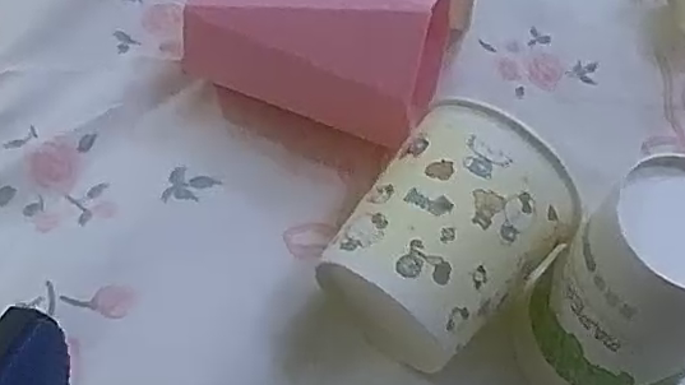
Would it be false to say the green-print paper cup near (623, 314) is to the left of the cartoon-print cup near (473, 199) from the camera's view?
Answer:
Yes.
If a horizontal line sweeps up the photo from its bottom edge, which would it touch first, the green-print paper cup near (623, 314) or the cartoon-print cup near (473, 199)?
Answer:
The green-print paper cup.
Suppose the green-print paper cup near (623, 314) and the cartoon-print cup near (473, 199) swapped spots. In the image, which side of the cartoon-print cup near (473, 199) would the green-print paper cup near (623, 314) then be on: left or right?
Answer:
Left.
